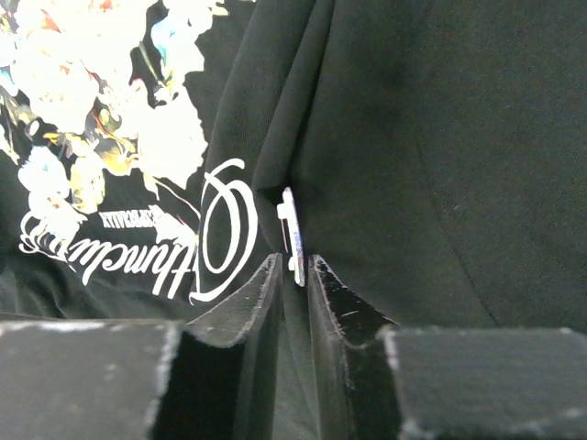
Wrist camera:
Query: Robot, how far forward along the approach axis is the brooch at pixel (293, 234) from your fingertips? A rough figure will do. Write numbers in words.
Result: thirteen millimetres
